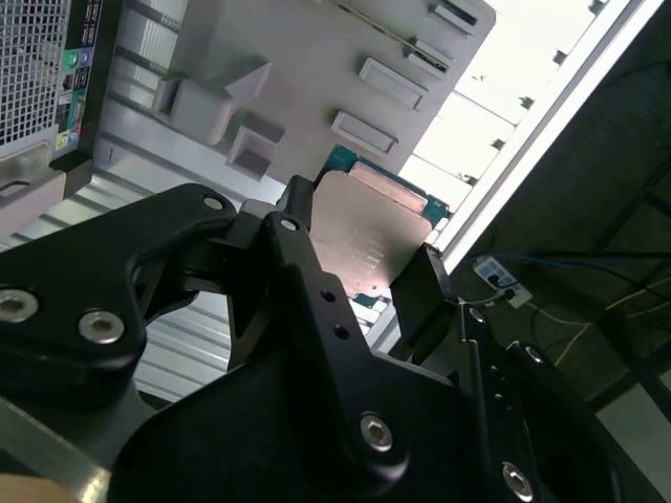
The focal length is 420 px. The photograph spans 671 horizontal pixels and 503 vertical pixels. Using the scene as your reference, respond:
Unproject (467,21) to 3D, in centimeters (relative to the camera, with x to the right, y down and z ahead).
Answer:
(9.7, -16.7, 30.0)

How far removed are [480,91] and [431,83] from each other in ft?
0.147

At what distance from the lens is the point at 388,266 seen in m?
0.152

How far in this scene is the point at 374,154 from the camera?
0.373 meters

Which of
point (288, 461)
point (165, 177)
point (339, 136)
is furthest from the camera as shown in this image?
point (165, 177)

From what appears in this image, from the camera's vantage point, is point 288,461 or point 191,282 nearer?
point 288,461

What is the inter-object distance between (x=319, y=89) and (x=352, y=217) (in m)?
0.243

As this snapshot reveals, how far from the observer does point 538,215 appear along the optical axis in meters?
1.262

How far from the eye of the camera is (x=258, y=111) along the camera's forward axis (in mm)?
361

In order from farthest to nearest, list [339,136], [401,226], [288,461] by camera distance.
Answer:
[339,136]
[401,226]
[288,461]

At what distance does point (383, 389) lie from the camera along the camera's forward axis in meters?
0.069

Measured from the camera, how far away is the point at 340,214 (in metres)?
0.141

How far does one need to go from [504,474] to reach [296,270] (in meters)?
0.052

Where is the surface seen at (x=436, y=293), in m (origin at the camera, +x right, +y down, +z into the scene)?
(0.032, 0.014, 0.130)

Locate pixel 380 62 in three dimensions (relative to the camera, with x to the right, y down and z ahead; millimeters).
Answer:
(37, -149, 329)

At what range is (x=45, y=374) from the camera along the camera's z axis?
2.13 inches

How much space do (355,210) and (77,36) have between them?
0.298 meters

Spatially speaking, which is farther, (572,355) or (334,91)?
(572,355)

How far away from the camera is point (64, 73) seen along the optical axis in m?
0.311

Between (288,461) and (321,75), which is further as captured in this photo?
(321,75)

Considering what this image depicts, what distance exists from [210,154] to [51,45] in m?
0.141

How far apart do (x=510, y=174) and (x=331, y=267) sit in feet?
0.959

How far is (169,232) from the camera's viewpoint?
86 mm
